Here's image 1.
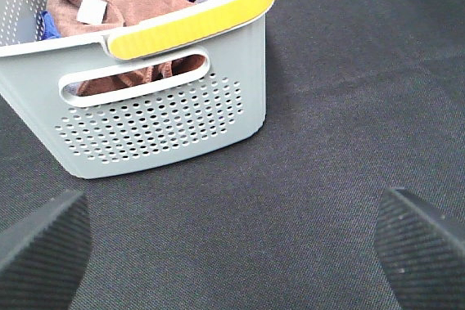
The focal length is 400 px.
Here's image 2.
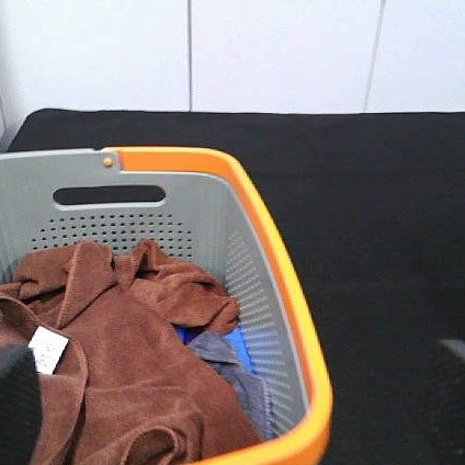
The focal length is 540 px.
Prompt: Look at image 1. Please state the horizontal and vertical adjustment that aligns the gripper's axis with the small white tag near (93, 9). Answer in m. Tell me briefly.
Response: 0.157 meters left and 0.016 meters up, then it's aligned.

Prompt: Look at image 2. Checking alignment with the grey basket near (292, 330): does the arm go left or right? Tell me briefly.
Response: Should be right.

